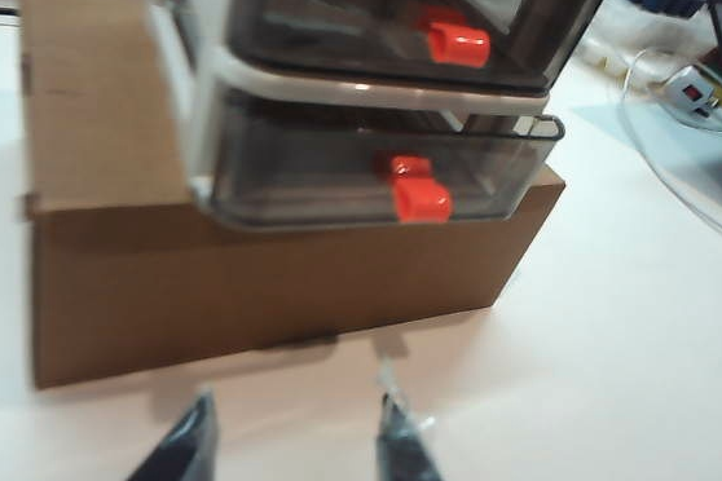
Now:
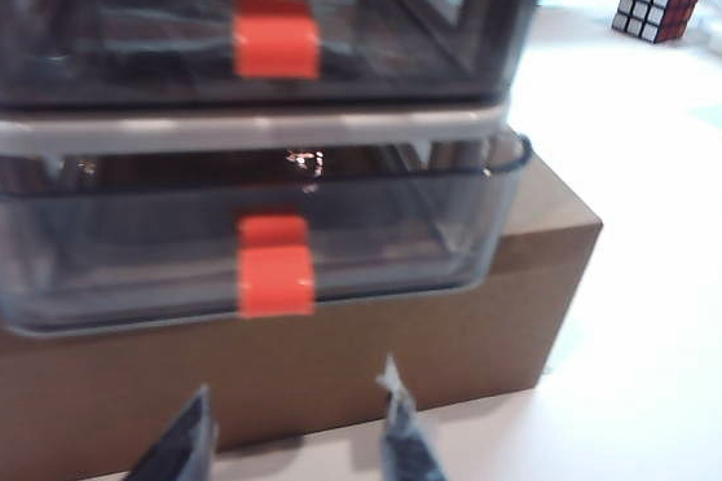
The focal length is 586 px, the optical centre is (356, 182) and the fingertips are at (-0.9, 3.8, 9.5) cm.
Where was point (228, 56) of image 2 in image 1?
[413, 44]
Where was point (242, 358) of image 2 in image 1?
[322, 269]
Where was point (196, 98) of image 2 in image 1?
[387, 71]
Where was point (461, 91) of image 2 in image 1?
[528, 84]
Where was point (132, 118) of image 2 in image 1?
[345, 80]
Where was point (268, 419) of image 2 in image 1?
[317, 320]
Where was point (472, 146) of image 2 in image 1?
[511, 121]
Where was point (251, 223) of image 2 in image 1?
[400, 160]
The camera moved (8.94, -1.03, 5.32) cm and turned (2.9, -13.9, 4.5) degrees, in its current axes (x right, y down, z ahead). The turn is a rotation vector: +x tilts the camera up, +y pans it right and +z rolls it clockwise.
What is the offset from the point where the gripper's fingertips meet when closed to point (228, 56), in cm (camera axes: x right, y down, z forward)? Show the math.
Match in image 1: (413, 44)
Lens distortion: small
Without the rotation = (413, 44) rotated by (-2.9, 13.9, -4.5) degrees = (551, 59)
Shift in x = 551 - 228 = 323 px
Pixels from centre = 551 - 356 = 195 px
Depth = (focal length * move right - pixels from centre * move ahead) / shift = (586 * 8.94 - 195 * 5.32) / 323 = (5238.84 - 1037.4) / 323 = 4201.44 / 323 = 13.0 cm
Right of the camera = (x - centre x) * depth / focal length = (228 - 356) * 13.0 / 586 = -2.8 cm
Down from the camera = (y - centre y) * depth / focal length = (56 - 182) * 13.0 / 586 = -2.8 cm
From the fingertips = (right, down, depth) - fingertips = (-2.8, -2.8, 13.0) - (-0.9, 3.8, 9.5) = (-1.9, -6.6, 3.5) cm
Between the fingers? no
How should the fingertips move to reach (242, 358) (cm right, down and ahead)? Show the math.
Match in image 1: (322, 269)
Lens distortion: small
Without the rotation = (322, 269) rotated by (-2.9, 13.9, -4.5) degrees = (474, 298)
Shift in x = 474 - 242 = 232 px
Pixels from centre = 474 - 356 = 118 px
Depth = (focal length * move right - pixels from centre * move ahead) / shift = (586 * 8.94 - 118 * 5.32) / 232 = (5238.84 - 627.76) / 232 = 4611.08 / 232 = 19.9 cm
Right of the camera = (x - centre x) * depth / focal length = (242 - 356) * 19.9 / 586 = -3.9 cm
Down from the camera = (y - centre y) * depth / focal length = (358 - 182) * 19.9 / 586 = 6.0 cm
From the fingertips = (right, down, depth) - fingertips = (-3.9, 6.0, 19.9) - (-0.9, 3.8, 9.5) = (-3.0, 2.2, 10.4) cm
Between the fingers? no
